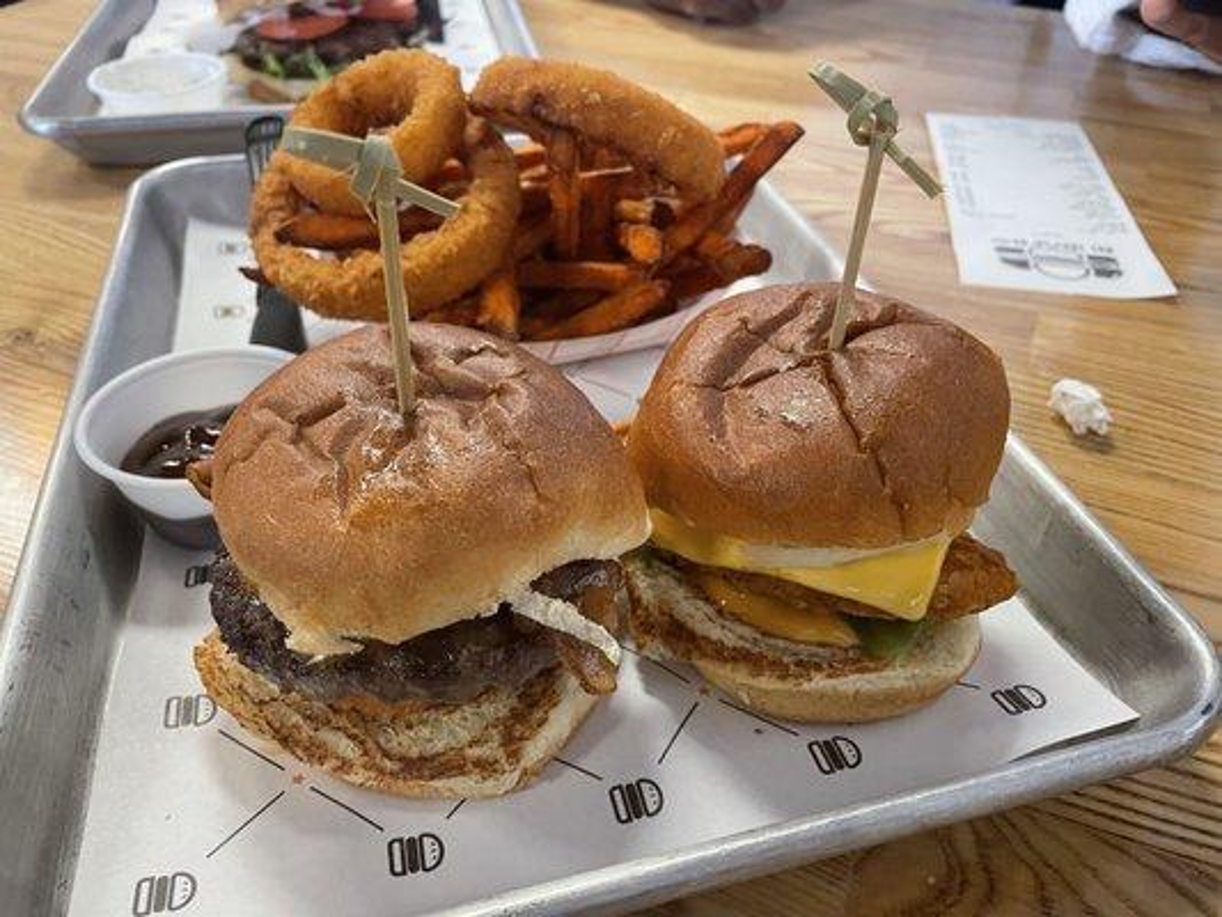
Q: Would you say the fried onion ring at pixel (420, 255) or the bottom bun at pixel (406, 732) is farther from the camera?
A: fried onion ring
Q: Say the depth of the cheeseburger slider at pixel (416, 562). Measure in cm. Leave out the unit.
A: 37.1
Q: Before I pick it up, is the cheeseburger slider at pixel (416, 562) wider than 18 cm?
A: no
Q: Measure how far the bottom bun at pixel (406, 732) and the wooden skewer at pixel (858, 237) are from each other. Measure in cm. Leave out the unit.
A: 17.2
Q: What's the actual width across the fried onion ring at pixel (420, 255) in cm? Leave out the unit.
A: 8.7
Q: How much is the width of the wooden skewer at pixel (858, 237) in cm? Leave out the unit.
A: 0.3
